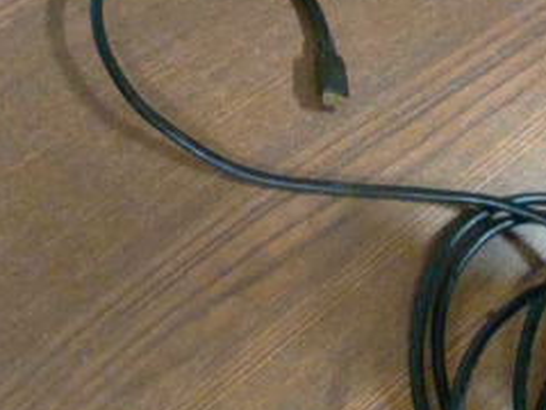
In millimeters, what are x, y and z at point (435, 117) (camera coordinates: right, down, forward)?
(78, -42, 355)

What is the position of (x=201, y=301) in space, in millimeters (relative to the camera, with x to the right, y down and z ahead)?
(-30, 40, 307)

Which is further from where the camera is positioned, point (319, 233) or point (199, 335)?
point (319, 233)

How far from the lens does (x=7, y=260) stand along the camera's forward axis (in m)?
0.299

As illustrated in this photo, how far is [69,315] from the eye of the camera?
11.67 inches

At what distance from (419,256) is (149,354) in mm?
125

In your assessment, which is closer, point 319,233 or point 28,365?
point 28,365

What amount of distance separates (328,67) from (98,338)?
6.34 inches

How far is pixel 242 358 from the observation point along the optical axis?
30.2 cm

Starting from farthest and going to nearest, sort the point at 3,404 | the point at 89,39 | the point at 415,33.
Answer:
the point at 415,33 → the point at 89,39 → the point at 3,404

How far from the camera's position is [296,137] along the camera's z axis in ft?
1.113

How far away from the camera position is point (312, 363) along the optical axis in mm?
307

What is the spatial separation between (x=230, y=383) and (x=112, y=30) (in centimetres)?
16.9

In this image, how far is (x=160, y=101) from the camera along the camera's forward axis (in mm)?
333

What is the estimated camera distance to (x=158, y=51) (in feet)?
1.120

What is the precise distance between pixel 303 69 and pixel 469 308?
0.134 meters

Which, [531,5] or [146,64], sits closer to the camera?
[146,64]

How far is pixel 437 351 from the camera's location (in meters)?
0.313

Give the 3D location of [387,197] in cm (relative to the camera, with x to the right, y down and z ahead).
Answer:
(5.2, -0.4, 33.6)

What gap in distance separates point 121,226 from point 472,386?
16.2 centimetres

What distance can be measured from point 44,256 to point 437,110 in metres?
0.193

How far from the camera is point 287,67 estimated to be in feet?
1.149

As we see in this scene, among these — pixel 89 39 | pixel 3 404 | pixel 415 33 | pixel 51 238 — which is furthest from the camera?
pixel 415 33
